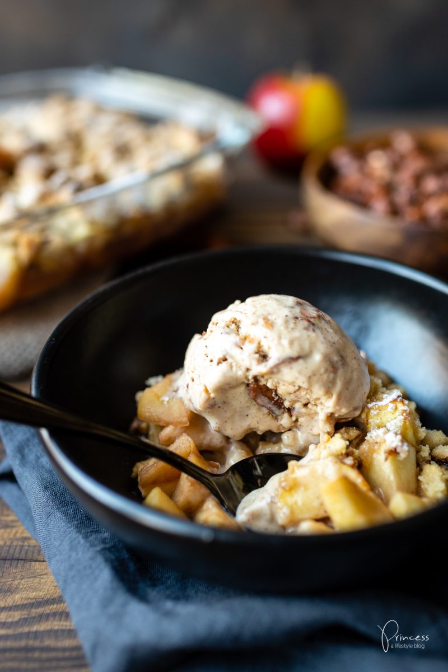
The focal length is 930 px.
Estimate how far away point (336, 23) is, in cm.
73.4
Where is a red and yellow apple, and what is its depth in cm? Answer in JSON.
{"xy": [296, 115], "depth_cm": 58.1}
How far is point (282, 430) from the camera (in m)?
0.31
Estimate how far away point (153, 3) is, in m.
0.72
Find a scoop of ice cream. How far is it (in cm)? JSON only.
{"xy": [274, 369], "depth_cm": 29.3}
